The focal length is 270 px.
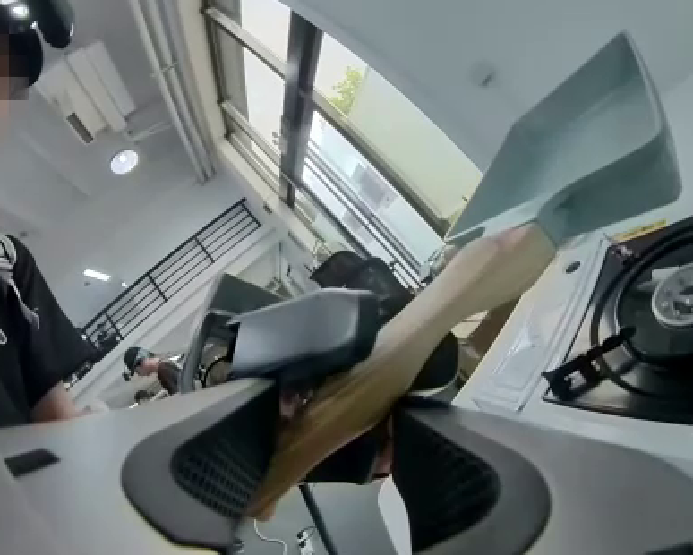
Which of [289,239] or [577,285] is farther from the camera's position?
[289,239]

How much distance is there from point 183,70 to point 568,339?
507.3 centimetres

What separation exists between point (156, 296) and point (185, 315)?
795 mm

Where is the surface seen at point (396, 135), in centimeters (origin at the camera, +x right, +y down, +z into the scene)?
(40.1, -110.8, 192.8)

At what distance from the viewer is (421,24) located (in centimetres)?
91.7

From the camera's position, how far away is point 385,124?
1.920 m

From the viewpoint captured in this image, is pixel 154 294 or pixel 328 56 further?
pixel 154 294

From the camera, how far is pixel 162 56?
2559mm

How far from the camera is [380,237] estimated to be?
317.2 centimetres

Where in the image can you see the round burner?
(692, 292)

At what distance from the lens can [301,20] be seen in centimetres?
155.3

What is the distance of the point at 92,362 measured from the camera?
4.213 m

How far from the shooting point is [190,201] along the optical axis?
17.770 feet

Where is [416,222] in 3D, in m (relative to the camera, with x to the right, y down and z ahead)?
(0.686, -0.528, 2.564)

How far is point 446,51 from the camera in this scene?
0.953m

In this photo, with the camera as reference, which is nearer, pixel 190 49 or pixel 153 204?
pixel 190 49

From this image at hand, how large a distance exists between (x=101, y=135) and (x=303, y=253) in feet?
14.552

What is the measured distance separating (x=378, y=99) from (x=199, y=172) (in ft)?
17.261
